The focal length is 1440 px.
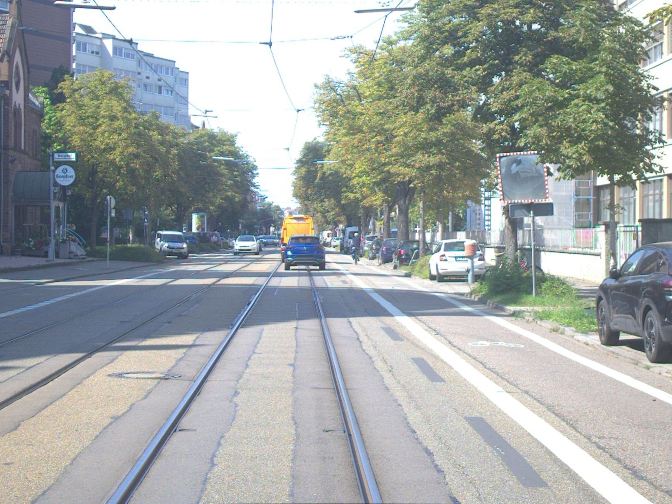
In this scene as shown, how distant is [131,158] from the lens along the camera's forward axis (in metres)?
79.7

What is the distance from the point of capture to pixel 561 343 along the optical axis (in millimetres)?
22064

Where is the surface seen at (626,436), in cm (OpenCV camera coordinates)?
(237, 149, 1174)

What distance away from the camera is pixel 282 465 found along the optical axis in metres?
9.70

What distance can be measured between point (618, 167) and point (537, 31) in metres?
12.0

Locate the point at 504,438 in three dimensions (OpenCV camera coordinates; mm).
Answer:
(1307, 1437, 11164)

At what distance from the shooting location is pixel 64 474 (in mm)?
9271

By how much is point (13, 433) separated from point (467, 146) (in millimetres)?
44454

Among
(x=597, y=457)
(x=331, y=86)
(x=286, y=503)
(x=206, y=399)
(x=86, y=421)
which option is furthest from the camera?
(x=331, y=86)

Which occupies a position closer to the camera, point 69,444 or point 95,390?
point 69,444

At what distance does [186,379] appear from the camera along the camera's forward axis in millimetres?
15357

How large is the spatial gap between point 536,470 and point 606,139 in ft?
51.4

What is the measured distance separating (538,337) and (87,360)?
27.4ft

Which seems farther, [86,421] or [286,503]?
[86,421]

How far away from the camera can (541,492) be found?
8863 mm

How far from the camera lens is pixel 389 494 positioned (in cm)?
861

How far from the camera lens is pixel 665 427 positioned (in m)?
12.4

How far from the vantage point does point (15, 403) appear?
13.3 meters

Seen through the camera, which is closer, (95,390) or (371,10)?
(95,390)

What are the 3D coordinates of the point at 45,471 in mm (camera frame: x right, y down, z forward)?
(-1877, 1412, 9296)

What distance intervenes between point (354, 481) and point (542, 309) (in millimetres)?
21489

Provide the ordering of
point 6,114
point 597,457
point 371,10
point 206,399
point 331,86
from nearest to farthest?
point 597,457, point 206,399, point 371,10, point 6,114, point 331,86

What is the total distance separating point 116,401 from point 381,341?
27.5ft
